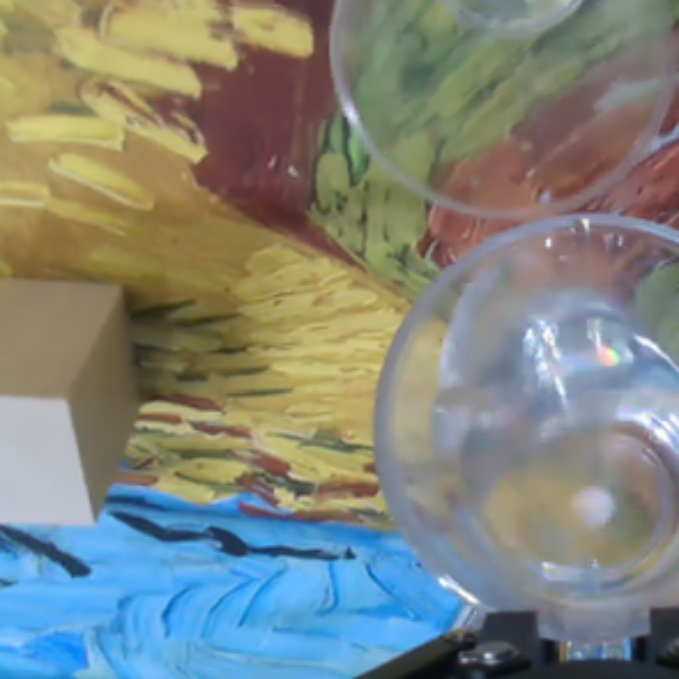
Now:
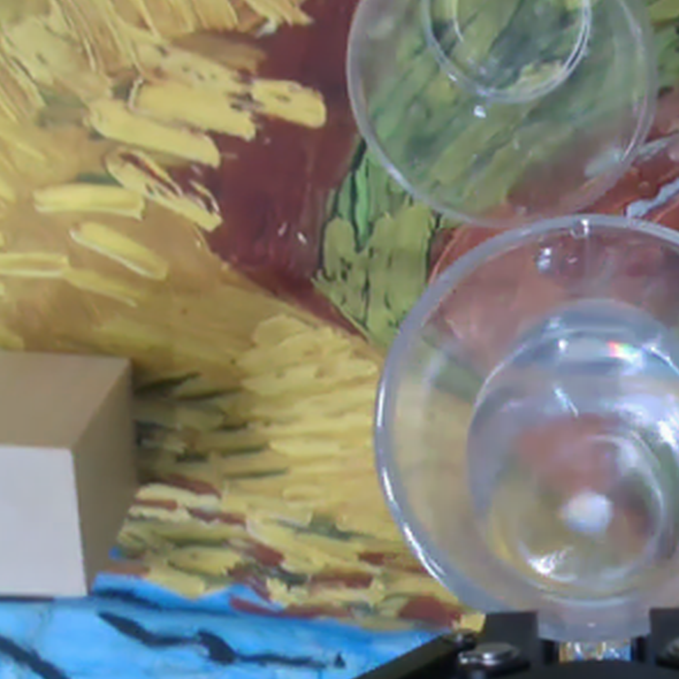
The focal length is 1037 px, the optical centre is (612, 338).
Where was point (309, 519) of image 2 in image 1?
[314, 432]
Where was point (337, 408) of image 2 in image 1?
[337, 334]
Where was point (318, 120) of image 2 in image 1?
[305, 50]
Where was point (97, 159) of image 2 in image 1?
[71, 89]
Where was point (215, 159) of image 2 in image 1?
[196, 90]
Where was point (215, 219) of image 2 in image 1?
[200, 152]
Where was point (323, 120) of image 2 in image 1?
[310, 50]
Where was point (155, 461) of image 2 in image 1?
[156, 380]
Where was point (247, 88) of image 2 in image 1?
[227, 16]
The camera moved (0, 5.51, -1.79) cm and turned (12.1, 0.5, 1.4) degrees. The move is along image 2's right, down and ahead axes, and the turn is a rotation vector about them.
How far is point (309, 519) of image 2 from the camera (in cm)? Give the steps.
Match in image 1: (314, 432)
Lens distortion: small
Corrected for the turn = (314, 432) rotated by (-12.1, -0.5, -1.4) degrees = (296, 669)
Shift in y = 669 − 519 = 150 px
Pixels from centre = 669 − 338 = 331 px
Depth = (focal length × move down − pixels from centre × move ahead) / shift = (1037 × 5.51 − 331 × (-1.79)) / 150 = (5713.87 − (-592.49)) / 150 = 6306.36 / 150 = 42.0 cm
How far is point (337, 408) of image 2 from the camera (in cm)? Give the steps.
Match in image 1: (337, 334)
Lens distortion: small
Corrected for the turn = (337, 334) rotated by (-12.1, -0.5, -1.4) degrees = (324, 563)
Shift in y = 563 − 408 = 155 px
Pixels from centre = 563 − 338 = 225 px
Depth = (focal length × move down − pixels from centre × move ahead) / shift = (1037 × 5.51 − 225 × (-1.79)) / 155 = (5713.87 − (-402.75)) / 155 = 6116.62 / 155 = 39.5 cm
